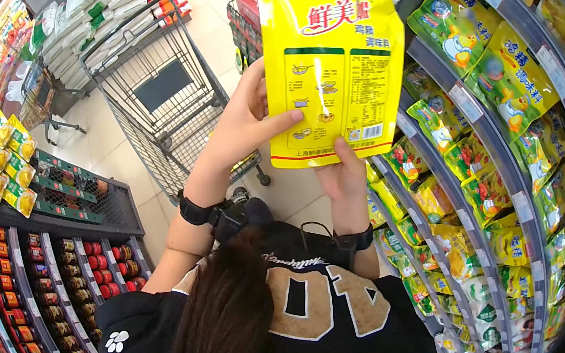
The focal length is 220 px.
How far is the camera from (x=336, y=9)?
16.4 cm

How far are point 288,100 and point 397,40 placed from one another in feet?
0.489

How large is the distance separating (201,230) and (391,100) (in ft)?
1.013

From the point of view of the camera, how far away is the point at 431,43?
275 mm

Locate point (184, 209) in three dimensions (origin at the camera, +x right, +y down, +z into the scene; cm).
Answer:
(-12.8, 4.7, 27.3)

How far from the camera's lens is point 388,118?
252 mm

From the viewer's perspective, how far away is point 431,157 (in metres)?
0.466

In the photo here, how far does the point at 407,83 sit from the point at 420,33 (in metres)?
0.209

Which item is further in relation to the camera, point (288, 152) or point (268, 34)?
point (288, 152)

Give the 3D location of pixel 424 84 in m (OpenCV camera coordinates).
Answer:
(0.376, -0.225, 0.456)

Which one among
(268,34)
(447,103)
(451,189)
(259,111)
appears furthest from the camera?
(451,189)

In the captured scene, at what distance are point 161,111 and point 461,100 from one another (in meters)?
1.194

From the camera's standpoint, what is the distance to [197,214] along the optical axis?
0.273 m

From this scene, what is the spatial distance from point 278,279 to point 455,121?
50.2cm

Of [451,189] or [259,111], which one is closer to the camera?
[259,111]

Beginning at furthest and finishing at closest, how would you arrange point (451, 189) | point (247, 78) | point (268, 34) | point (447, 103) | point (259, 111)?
1. point (451, 189)
2. point (447, 103)
3. point (259, 111)
4. point (247, 78)
5. point (268, 34)

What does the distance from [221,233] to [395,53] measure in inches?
13.03

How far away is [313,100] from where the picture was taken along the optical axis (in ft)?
0.703

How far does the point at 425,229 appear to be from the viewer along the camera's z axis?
0.657 m

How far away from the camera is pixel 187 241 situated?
0.296 m

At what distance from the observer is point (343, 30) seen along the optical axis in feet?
0.574

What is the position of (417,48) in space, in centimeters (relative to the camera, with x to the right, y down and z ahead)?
(26.0, -23.0, 30.9)

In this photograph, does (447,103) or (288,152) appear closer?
(288,152)
